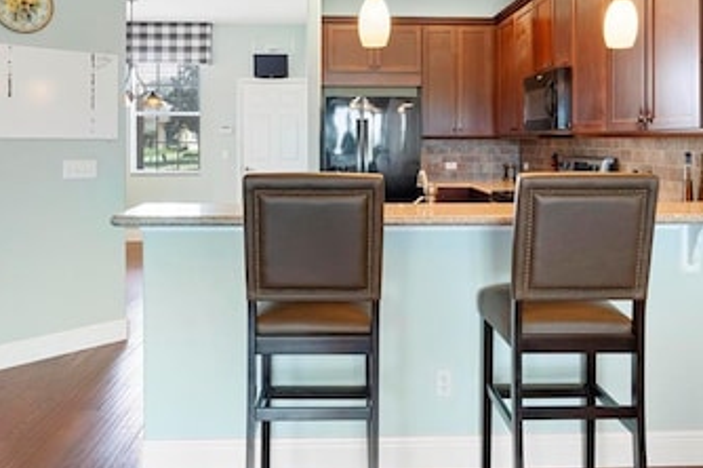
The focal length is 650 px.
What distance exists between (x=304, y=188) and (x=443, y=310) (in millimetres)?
917

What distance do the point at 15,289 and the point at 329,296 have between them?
8.30 ft

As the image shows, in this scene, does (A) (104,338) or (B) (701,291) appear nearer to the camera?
(B) (701,291)

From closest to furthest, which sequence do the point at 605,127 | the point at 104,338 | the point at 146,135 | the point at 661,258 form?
the point at 661,258 → the point at 605,127 → the point at 104,338 → the point at 146,135

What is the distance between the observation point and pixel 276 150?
7541 millimetres

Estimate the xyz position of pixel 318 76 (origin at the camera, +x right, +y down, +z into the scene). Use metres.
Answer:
(-0.28, -1.35, 5.40)

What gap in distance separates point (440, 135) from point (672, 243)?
3328mm

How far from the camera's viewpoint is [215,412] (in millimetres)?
2578

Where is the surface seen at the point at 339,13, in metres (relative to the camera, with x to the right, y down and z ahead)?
(-0.11, -2.09, 5.90)

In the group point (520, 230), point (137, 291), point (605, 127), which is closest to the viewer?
point (520, 230)

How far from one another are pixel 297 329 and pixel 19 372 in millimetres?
2366

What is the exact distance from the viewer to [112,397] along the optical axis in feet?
11.0

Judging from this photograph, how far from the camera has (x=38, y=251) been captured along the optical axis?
3.83 metres

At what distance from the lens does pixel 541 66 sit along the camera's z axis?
4380 mm

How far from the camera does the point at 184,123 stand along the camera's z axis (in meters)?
7.65

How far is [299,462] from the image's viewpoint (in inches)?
103

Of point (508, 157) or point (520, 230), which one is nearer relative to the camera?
point (520, 230)

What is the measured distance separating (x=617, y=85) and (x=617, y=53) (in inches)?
6.3

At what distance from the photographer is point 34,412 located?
3180 mm

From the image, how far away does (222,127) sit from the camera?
24.9 feet

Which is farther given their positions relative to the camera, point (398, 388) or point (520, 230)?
point (398, 388)

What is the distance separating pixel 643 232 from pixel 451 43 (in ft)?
13.1

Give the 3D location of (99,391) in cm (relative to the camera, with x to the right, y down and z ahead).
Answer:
(-129, 79, 343)
